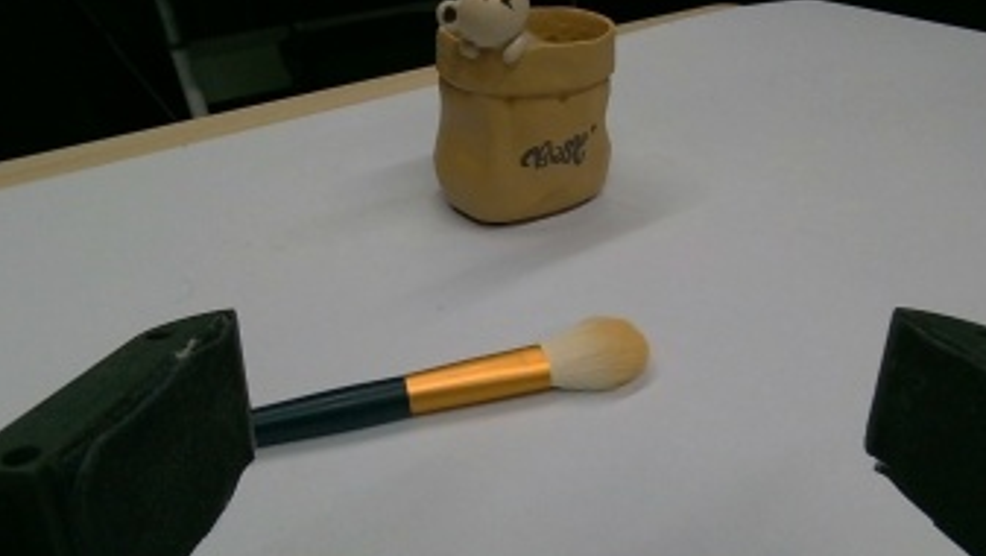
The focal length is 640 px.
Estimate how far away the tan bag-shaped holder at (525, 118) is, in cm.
28.1
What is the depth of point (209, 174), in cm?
33.3
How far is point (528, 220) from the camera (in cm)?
29.1
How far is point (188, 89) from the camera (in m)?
1.427
